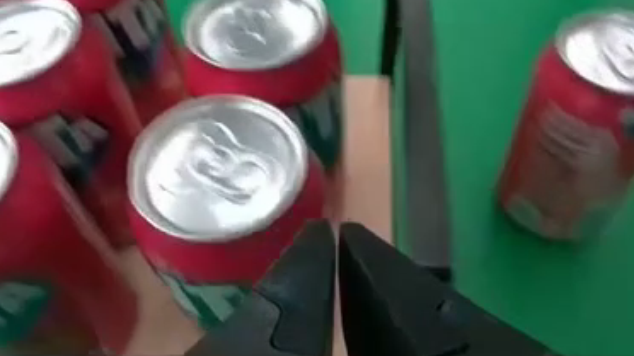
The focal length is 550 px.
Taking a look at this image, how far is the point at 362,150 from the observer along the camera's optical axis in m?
0.324

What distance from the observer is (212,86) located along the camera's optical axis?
0.195 meters

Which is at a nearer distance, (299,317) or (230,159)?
(299,317)

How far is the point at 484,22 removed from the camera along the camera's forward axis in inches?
17.49

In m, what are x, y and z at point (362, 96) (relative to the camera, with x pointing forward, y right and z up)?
(0.348, 0.028, 0.052)

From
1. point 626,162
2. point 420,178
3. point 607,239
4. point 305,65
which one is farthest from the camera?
point 607,239

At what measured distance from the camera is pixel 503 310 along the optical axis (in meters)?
0.307

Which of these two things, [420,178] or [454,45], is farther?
[454,45]

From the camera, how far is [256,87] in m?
0.191

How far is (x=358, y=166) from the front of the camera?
1.045 ft

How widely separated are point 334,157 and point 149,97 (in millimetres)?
116

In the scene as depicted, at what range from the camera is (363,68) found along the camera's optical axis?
1.376 feet

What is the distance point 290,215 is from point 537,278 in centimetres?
20.9

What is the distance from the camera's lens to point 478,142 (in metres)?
0.375

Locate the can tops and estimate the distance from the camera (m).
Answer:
[242, 166], 0.163 m

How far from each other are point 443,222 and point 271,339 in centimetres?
8.4

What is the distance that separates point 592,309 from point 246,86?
23.1 centimetres

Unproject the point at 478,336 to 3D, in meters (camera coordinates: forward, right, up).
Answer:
(0.064, 0.018, -0.018)
